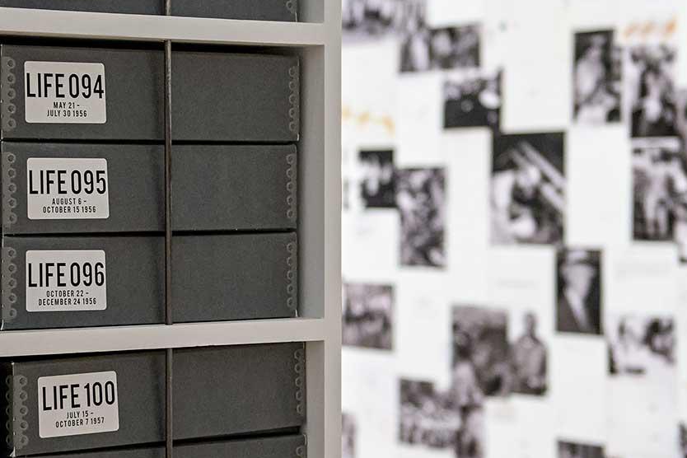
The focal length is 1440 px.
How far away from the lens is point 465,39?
302 centimetres

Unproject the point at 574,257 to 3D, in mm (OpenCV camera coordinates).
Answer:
(451, 56, 2816)

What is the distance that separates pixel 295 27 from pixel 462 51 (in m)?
1.66

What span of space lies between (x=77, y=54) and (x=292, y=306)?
329 mm

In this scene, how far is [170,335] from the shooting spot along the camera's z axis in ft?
4.41

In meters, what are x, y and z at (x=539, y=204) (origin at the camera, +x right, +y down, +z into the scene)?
(0.39, -0.05, 2.88)

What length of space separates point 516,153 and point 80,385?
1.74 m

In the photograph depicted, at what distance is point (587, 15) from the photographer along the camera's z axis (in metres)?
2.79

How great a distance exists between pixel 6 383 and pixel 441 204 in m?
1.86

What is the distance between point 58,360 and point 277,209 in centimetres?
27

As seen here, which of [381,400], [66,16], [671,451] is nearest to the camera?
[66,16]

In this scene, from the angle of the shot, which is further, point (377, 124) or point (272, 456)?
point (377, 124)

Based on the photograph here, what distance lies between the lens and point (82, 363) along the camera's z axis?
1.32m

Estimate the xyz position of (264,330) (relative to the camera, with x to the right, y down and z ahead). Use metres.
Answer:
(-0.08, 0.10, 1.39)

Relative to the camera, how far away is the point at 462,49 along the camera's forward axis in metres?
3.03

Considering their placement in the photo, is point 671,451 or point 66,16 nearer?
point 66,16

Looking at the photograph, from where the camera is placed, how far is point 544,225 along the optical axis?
9.42 ft

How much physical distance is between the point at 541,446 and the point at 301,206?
1.57 metres

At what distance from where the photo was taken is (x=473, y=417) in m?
3.02

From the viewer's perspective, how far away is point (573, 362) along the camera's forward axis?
9.26ft

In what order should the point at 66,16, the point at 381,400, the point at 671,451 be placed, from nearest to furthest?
the point at 66,16, the point at 671,451, the point at 381,400

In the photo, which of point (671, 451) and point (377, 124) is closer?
point (671, 451)

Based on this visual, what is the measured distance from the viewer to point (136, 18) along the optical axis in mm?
1319
